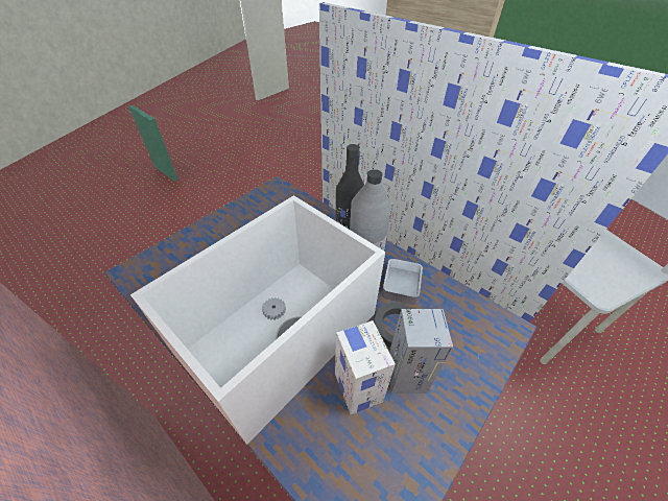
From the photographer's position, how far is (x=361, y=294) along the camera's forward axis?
670 mm

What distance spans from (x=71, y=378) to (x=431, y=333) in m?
0.72

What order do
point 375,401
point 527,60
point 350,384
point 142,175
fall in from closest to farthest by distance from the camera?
1. point 350,384
2. point 375,401
3. point 527,60
4. point 142,175

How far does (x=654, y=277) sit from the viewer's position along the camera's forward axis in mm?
1311

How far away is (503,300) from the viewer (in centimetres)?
112.8

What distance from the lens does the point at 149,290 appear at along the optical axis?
58.3 cm

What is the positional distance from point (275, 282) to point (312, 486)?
1.483 feet

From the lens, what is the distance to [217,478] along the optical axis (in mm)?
1229

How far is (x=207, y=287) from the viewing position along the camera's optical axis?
2.254 feet

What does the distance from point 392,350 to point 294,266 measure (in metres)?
0.36

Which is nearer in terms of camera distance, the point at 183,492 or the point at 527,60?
the point at 527,60

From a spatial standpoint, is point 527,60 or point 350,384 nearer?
point 350,384

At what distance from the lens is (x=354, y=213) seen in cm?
71.8

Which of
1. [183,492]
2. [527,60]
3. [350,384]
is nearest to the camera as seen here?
[350,384]

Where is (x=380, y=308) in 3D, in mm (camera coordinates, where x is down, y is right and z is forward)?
(137, 110, 791)

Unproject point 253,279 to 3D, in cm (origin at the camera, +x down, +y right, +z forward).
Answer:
(6.8, -19.1, 79.0)

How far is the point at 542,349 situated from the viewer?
5.233 ft

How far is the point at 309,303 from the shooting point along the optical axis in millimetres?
825

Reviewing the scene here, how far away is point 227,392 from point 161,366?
1.27 meters

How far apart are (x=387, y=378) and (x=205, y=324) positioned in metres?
0.42

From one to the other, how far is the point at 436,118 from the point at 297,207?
493 mm

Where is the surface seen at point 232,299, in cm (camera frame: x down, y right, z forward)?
(11.1, -23.4, 76.8)
